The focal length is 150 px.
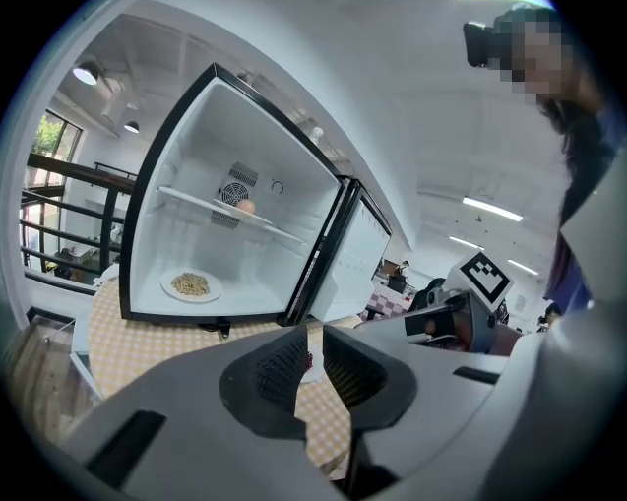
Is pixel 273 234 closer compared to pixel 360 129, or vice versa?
pixel 273 234

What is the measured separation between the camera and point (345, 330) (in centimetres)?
9.9

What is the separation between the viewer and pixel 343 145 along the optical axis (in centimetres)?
145.4

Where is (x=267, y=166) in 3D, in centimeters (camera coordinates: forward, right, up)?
(43.6, -15.1, 27.3)

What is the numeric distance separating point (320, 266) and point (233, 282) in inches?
11.06

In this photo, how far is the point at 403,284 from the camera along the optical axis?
3.26m

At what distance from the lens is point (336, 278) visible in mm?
437

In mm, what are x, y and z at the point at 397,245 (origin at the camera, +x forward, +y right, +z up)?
(5106, 3115, 187)

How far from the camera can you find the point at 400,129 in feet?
6.04

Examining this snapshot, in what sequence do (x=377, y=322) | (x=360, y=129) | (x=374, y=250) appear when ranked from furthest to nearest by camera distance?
(x=360, y=129), (x=374, y=250), (x=377, y=322)

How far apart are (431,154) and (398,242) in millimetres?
3435

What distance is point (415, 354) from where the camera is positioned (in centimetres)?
5.6

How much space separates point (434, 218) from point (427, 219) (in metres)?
0.25

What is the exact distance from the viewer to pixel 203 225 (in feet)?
1.25

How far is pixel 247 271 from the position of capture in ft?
1.72

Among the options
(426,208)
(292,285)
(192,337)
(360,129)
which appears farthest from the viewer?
(426,208)

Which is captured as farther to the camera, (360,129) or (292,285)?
(360,129)

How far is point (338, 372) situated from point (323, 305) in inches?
13.37

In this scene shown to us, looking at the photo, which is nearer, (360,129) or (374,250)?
(374,250)

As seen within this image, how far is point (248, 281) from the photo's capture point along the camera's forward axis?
48.7 centimetres

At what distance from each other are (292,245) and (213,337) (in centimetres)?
32.9

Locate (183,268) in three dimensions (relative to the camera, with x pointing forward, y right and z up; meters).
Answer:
(0.339, -0.364, -0.049)

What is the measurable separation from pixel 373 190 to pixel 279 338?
2.57 m
